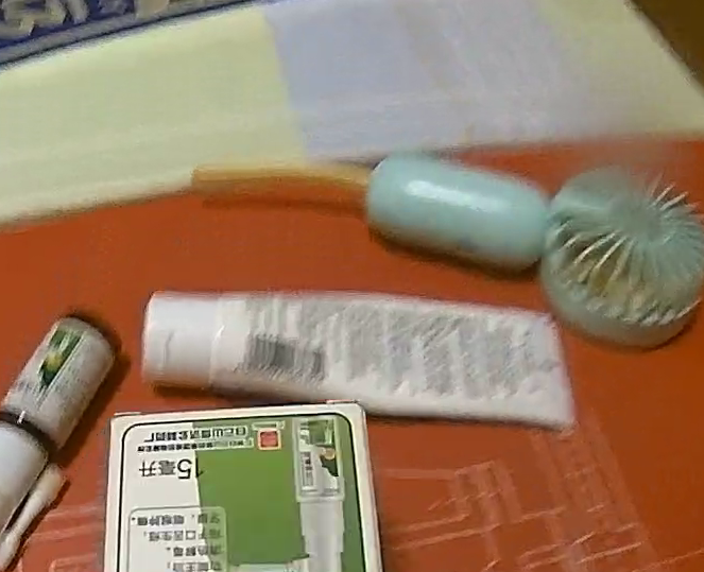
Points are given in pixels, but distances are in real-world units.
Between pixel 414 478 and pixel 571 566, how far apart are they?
0.056 metres

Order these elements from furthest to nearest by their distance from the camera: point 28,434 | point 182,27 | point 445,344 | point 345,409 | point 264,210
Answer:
point 182,27 > point 264,210 > point 445,344 > point 28,434 > point 345,409

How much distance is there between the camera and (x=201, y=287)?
282mm

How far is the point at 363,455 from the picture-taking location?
0.153 meters

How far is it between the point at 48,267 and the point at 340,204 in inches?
4.54

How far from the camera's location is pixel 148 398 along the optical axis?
250 mm

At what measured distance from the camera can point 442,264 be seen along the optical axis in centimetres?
29.4

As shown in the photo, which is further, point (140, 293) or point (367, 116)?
point (367, 116)

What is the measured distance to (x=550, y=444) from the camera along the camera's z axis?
0.247 m

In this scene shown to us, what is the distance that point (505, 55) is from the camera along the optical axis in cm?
38.5

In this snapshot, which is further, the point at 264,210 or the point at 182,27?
the point at 182,27

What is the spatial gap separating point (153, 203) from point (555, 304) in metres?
0.159

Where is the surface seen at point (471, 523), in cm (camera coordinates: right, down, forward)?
(3.7, 7.0, 22.8)

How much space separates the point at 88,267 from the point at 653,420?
210mm

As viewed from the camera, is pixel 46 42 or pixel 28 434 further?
pixel 46 42

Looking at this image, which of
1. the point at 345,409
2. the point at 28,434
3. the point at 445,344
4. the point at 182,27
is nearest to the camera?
the point at 345,409

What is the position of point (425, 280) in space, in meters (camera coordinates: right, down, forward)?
(0.027, -0.002, 0.289)

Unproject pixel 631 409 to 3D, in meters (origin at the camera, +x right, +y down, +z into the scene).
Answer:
(0.096, 0.039, 0.258)

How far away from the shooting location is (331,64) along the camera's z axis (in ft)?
1.213

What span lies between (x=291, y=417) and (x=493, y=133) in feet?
0.731

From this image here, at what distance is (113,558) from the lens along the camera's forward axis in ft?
0.445

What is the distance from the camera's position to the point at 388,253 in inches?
11.70

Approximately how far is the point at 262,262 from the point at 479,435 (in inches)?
4.00
